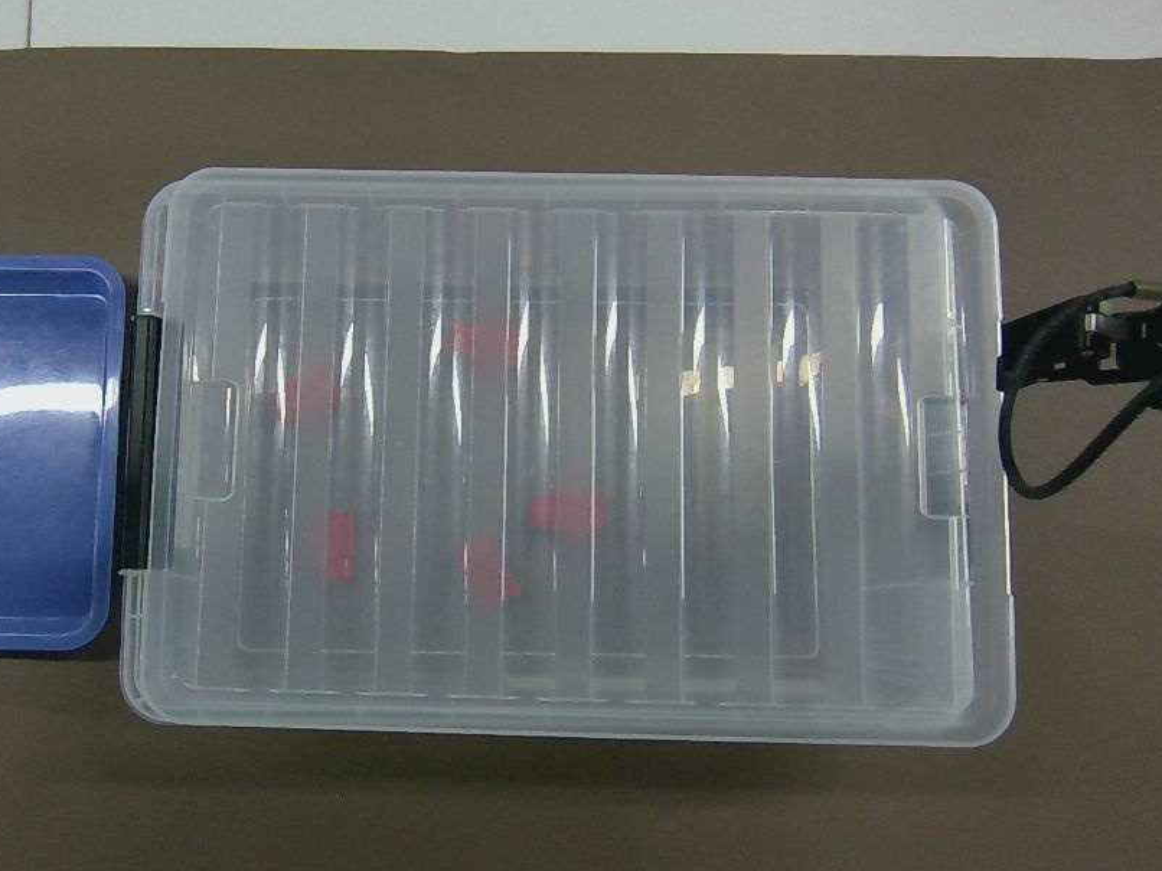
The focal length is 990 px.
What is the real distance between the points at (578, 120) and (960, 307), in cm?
37.1
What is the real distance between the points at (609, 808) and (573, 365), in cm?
38.2
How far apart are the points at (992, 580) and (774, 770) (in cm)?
26.5
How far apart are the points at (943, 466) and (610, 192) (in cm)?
30.2
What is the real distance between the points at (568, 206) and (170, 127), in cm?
40.1
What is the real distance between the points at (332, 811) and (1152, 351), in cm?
65.3
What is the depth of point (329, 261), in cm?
70.2
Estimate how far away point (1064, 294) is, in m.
0.878
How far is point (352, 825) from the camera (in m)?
0.822
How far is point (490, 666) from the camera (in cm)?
66.7
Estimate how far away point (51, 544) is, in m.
0.844
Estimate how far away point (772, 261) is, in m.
0.687
